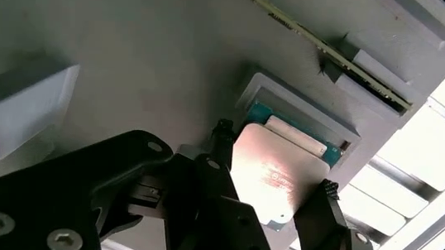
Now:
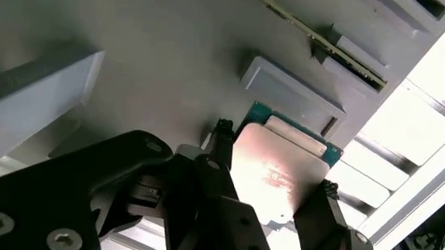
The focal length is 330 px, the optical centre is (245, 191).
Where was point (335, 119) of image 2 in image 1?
[347, 143]
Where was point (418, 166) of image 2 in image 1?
[439, 192]
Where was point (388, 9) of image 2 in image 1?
[412, 17]
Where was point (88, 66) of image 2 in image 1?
[61, 82]
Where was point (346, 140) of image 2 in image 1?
[359, 164]
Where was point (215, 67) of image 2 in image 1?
[208, 83]
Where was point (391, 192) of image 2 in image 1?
[407, 219]
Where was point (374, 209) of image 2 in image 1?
[387, 237]
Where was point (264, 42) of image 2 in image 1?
[265, 55]
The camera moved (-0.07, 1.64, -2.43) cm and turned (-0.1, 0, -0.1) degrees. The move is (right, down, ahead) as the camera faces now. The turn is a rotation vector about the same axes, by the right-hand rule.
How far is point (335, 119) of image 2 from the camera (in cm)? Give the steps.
Match in image 1: (347, 143)
Lens distortion: small
With the camera's turn undone = (347, 143) rotated by (0.1, 0, 0.1) degrees = (347, 143)
Disparity in y = 143 - 119 = 24 px
Pixels from centre = 143 - 191 = -48 px
Depth = (focal length · move down - pixels from centre · move ahead) / disparity = (330 · 1.64 - (-48) · (-2.43)) / 24 = (541.2 - 116.64) / 24 = 424.56 / 24 = 17.7 cm
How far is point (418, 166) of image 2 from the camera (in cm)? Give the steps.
Match in image 1: (439, 192)
Lens distortion: small
With the camera's turn undone = (439, 192) rotated by (0.1, 0, 0.1) degrees = (439, 192)
Disparity in y = 192 - 166 = 26 px
Pixels from centre = 192 - 191 = 1 px
Depth = (focal length · move down - pixels from centre · move ahead) / disparity = (330 · 1.64 - 1 · (-2.43)) / 26 = (541.2 - (-2.43)) / 26 = 543.63 / 26 = 20.9 cm
